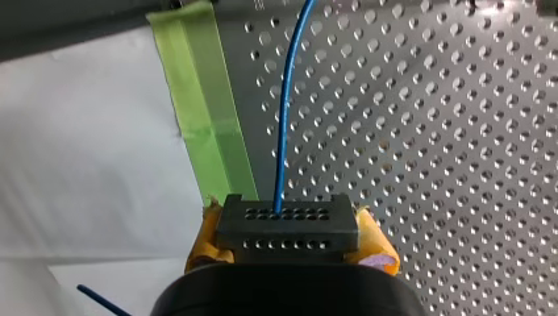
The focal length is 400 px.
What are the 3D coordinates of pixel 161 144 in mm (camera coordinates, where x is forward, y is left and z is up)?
(342, 103, 22)

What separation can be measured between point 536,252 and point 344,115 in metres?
0.218

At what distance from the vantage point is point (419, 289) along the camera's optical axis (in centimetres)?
38.0

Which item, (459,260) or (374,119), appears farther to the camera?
(459,260)

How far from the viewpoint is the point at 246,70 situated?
31.4 centimetres

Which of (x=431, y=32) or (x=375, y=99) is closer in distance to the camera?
(x=431, y=32)

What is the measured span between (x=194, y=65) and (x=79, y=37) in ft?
0.311

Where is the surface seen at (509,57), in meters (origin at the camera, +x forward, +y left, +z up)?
(0.298, -0.172, 0.084)

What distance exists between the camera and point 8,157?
363 mm

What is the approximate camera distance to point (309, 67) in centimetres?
31.2

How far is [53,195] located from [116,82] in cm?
13.6

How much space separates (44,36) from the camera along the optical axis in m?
0.321

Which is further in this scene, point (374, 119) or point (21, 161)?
point (21, 161)

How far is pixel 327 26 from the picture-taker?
29.7 cm

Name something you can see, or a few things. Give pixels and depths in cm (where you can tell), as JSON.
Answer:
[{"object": "table", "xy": [462, 132], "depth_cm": 32.5}, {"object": "connector", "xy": [287, 221]}, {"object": "cable", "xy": [282, 132]}]

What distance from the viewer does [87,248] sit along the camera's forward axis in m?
0.399

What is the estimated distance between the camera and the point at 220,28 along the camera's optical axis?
0.993 feet

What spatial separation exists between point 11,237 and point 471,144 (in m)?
0.450
